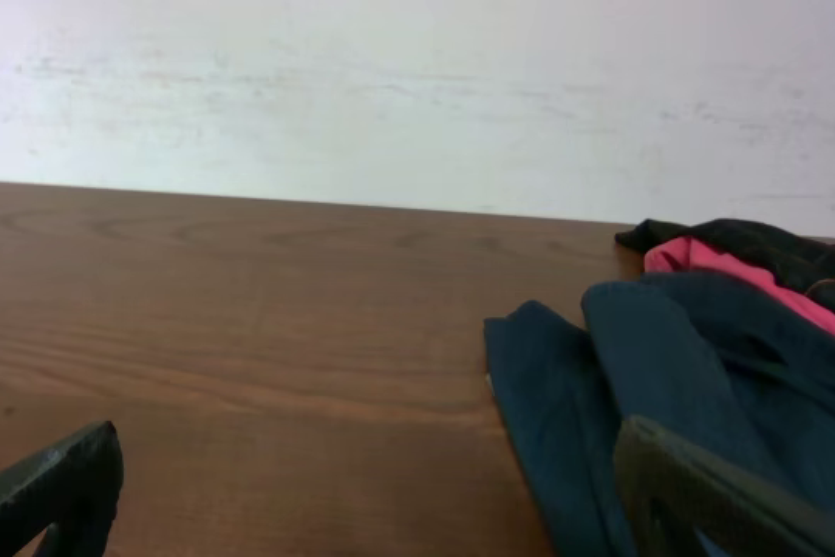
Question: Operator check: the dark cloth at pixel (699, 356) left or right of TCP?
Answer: right

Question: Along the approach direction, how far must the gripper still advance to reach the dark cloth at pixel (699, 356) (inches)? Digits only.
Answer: 6.9

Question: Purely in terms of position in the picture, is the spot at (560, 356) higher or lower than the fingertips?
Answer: higher

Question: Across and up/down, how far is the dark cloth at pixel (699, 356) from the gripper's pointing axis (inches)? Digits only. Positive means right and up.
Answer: [7.7, -3.7]

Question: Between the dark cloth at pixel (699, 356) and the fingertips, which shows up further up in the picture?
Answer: the dark cloth at pixel (699, 356)

